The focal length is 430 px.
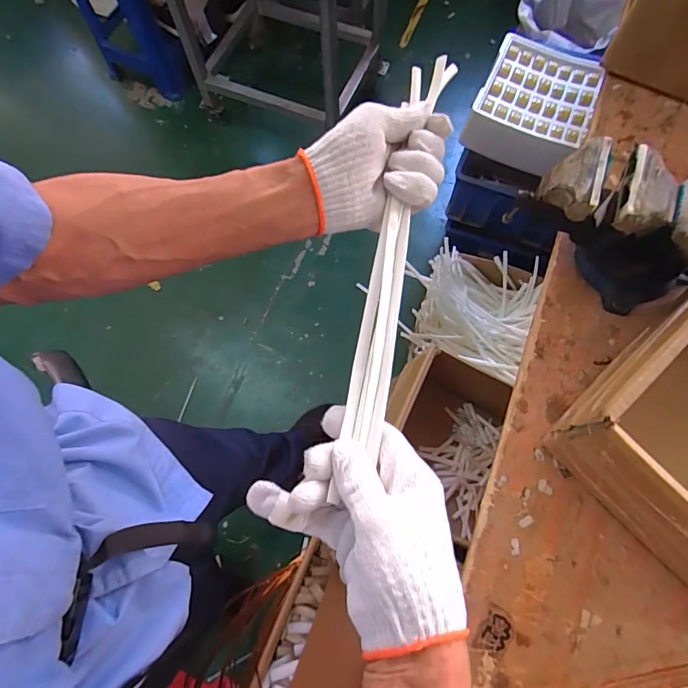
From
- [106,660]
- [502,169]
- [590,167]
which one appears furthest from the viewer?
[502,169]

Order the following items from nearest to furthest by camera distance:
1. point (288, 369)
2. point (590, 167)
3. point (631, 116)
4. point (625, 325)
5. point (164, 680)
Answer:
point (590, 167), point (625, 325), point (631, 116), point (164, 680), point (288, 369)

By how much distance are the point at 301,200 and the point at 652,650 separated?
2.067 ft

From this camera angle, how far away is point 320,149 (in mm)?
333

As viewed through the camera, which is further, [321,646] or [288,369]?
[288,369]

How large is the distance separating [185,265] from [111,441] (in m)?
0.23

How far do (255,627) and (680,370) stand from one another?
112.5 centimetres

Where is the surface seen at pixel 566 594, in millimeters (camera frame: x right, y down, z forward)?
(269, 303, 518)

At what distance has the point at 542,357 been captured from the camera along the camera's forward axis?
613 millimetres

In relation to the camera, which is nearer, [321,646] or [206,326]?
[321,646]

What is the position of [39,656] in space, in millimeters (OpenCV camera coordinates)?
(-209, 214, 293)

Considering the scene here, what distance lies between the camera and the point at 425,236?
149.0cm

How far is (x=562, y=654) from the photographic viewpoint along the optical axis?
19.57 inches

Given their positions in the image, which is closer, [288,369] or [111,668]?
[111,668]

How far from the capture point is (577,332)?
61.6 centimetres

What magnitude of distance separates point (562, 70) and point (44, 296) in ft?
4.42

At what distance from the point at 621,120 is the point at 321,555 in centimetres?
98.1

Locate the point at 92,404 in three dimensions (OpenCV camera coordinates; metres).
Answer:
(-0.276, 0.067, 0.469)

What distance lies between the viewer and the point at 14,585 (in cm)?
25.1

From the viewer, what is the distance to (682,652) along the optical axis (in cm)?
49.2

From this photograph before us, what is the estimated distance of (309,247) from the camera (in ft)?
5.00

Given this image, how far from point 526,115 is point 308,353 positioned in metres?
0.91

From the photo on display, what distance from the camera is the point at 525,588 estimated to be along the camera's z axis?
52.0 centimetres
